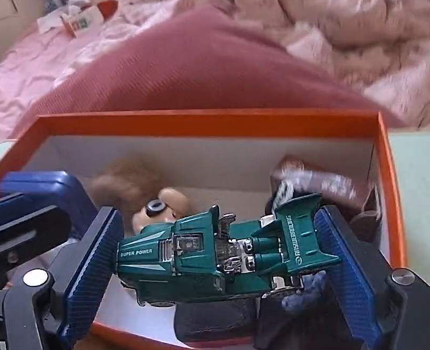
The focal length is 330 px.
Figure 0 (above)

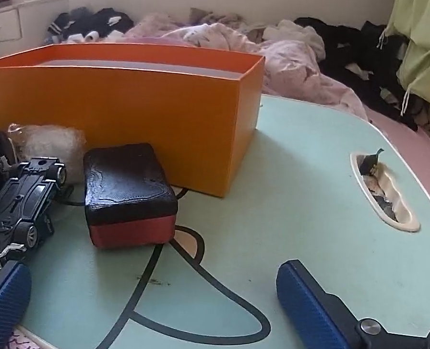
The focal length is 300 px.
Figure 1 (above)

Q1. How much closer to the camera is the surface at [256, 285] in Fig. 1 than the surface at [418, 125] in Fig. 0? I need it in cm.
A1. 26.9 cm

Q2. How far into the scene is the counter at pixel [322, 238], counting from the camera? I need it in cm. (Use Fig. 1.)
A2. 16.1 cm

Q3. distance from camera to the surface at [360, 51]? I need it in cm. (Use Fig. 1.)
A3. 111.9 cm

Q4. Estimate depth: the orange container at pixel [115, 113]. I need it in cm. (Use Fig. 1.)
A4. 16.2 cm

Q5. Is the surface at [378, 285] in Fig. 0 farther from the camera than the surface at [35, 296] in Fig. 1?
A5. no

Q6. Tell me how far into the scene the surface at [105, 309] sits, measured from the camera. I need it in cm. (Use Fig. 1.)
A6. 10.4 cm

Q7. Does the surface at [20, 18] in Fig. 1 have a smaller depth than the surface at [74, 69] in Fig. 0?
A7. no

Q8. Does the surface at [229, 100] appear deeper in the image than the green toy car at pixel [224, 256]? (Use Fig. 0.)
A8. yes

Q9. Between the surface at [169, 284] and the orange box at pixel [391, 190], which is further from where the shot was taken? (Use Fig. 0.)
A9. the orange box at pixel [391, 190]

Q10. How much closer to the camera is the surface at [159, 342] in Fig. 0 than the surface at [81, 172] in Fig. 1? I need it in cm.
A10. 6.6 cm

